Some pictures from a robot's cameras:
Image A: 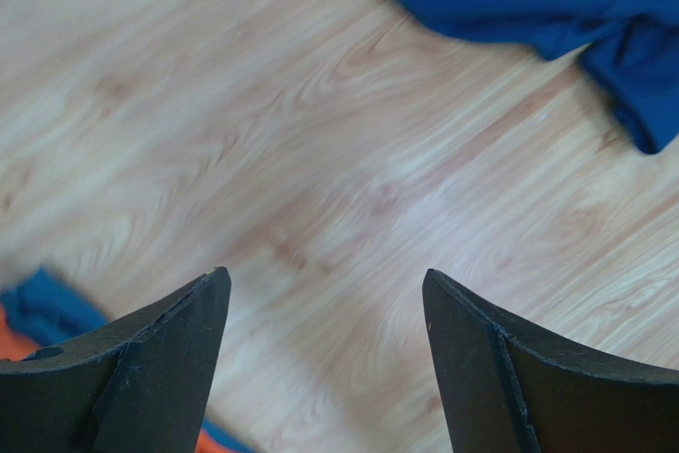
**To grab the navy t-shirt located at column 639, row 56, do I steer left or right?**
Horizontally, the navy t-shirt located at column 639, row 56 is offset from the gripper to the right.

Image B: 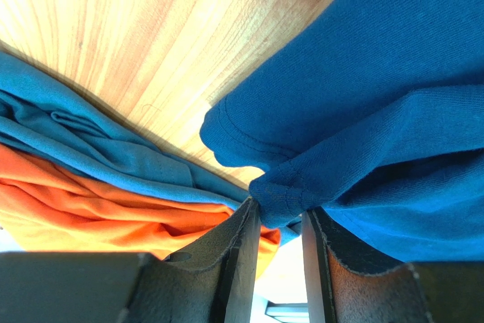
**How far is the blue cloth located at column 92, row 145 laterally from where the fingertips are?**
The sideways correction needed to align the end effector with the blue cloth located at column 92, row 145 is 11.8 cm to the left.

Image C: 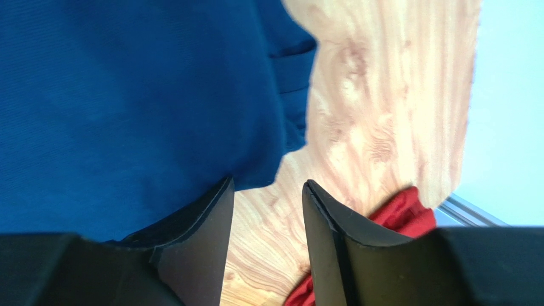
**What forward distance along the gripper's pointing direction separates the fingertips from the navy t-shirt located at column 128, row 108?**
Counting only the direction the gripper points, the navy t-shirt located at column 128, row 108 is ahead of the jaw tips by 1.5 cm.

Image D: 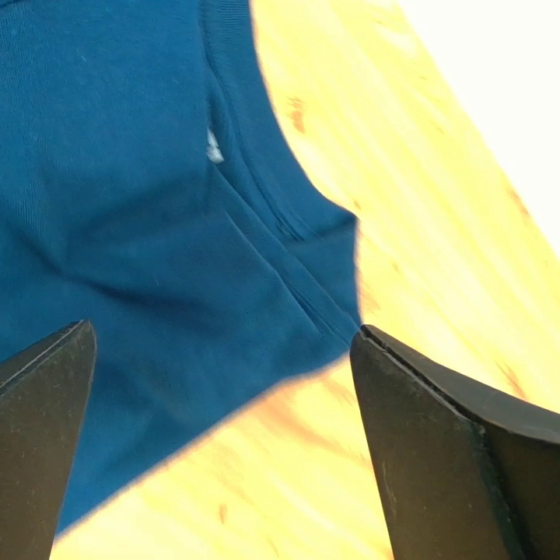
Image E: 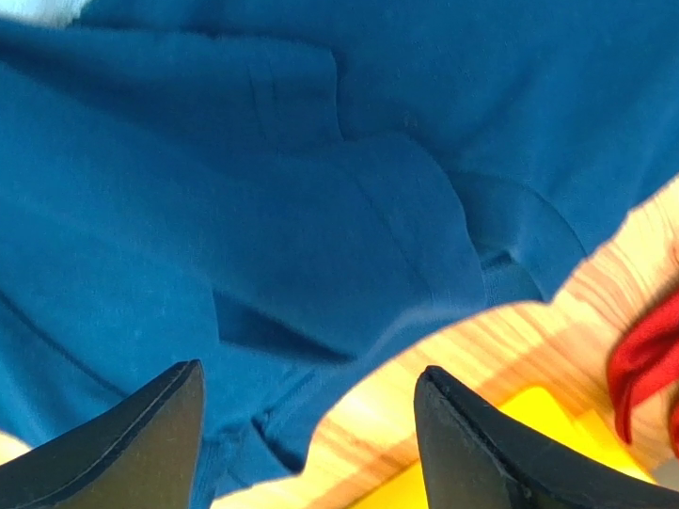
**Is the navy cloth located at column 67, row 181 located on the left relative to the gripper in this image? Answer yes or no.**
yes

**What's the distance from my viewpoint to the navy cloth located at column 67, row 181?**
Relative to the camera, the navy cloth located at column 67, row 181 sits at a depth of 16.6 cm.

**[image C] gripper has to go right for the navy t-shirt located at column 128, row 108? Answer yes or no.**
no

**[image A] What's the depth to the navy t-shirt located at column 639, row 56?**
The navy t-shirt located at column 639, row 56 is at a depth of 32.5 cm.

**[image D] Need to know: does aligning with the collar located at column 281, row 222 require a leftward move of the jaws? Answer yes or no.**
no

